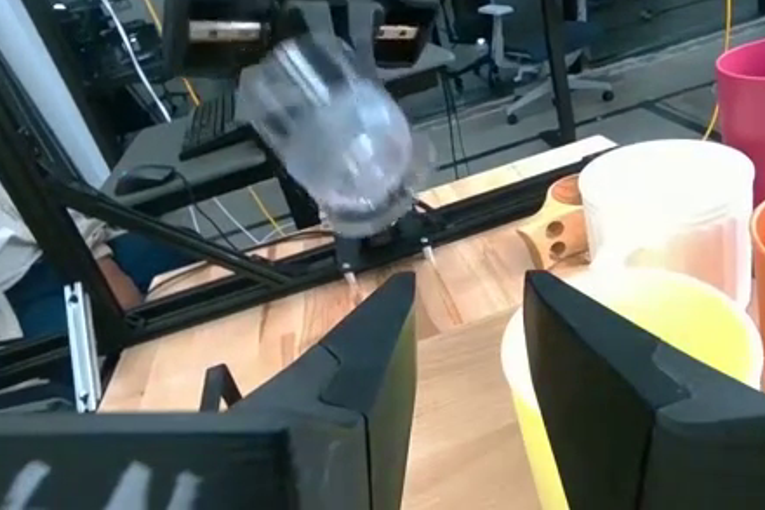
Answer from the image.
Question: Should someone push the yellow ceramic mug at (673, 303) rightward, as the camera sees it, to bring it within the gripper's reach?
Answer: no

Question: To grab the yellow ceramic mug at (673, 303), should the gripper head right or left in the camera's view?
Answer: right

